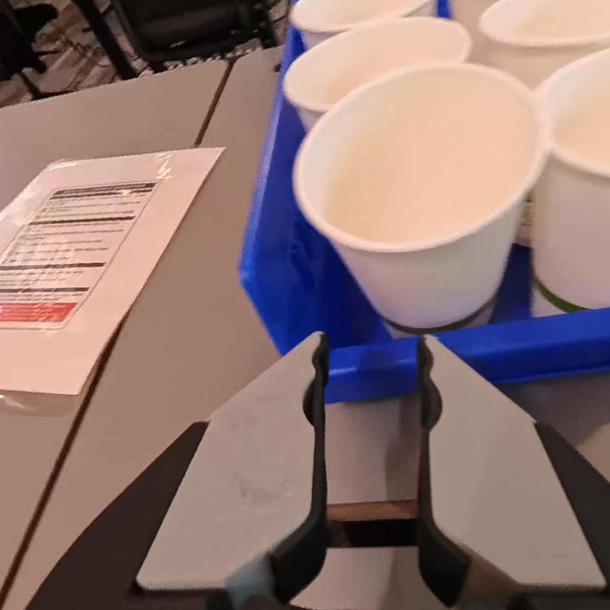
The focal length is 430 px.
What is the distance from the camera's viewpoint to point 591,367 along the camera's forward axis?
0.555 feet

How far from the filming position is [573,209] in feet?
0.483

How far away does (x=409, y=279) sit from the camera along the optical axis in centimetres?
15.8

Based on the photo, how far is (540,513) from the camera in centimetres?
6.2

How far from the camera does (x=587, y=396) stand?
0.613ft

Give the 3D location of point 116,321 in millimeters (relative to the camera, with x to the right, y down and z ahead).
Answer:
(-131, 18, 338)

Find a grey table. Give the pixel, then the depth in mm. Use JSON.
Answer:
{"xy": [32, 501], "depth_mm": 254}

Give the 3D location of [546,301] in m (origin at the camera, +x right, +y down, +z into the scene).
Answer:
(0.120, -0.001, 0.195)

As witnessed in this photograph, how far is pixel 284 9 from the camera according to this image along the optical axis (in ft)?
10.702

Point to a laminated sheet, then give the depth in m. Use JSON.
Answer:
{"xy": [49, 265], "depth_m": 0.417}

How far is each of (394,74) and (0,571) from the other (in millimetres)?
305

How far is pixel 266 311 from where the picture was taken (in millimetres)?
171

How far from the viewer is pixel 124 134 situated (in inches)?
21.95

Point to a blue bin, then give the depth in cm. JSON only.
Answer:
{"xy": [581, 352], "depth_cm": 16.1}
